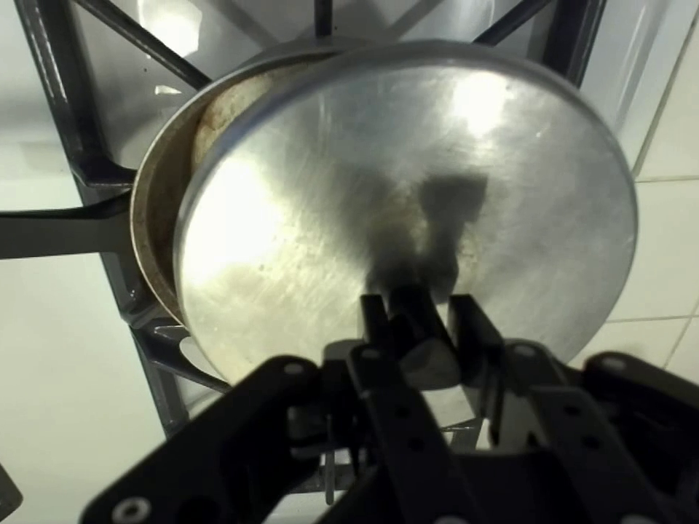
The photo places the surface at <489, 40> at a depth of 24 cm.
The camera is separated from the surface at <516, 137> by 15 cm.
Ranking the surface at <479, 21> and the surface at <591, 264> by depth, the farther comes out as the surface at <479, 21>.
